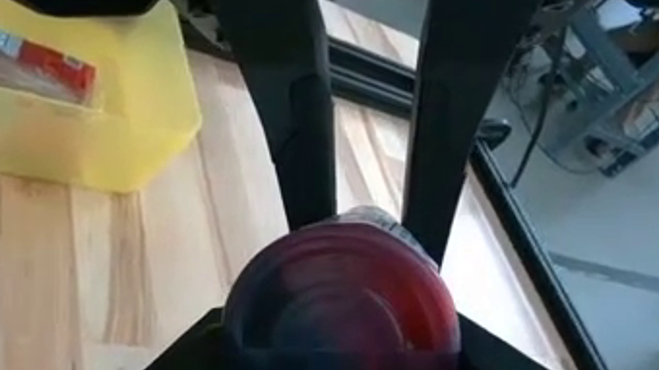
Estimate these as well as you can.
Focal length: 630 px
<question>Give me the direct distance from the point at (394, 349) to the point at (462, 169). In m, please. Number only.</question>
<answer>0.053</answer>
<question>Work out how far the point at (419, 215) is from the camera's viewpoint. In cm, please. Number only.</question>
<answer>12.8</answer>
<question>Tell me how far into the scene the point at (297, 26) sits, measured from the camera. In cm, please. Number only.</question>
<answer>12.1</answer>
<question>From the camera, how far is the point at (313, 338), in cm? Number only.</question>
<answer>8.4</answer>
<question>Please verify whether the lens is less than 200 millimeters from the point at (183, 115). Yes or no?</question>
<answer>No.</answer>
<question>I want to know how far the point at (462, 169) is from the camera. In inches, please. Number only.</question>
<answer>5.0</answer>
